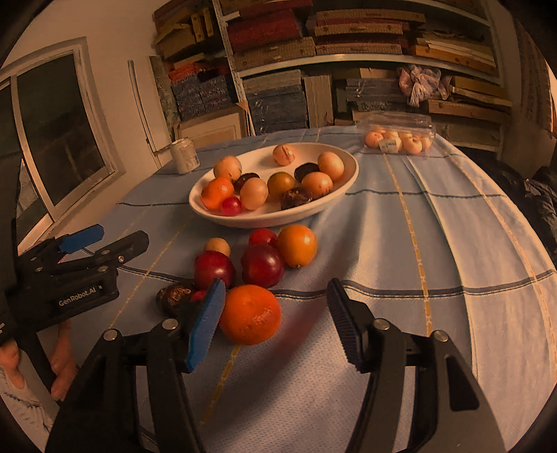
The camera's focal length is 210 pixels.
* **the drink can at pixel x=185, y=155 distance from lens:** 0.49 m
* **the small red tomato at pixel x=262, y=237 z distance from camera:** 0.21 m
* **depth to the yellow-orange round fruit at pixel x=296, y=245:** 0.18 m
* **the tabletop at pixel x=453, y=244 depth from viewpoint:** 0.17 m
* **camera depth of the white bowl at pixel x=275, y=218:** 0.21 m
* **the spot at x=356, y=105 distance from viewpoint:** 1.07 m
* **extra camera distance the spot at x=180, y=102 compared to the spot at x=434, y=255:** 1.25 m
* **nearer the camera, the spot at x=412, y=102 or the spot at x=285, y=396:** The spot at x=285, y=396
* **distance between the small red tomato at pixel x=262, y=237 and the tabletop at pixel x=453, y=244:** 0.21 m
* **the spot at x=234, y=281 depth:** 0.20 m
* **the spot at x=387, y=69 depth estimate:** 0.94 m
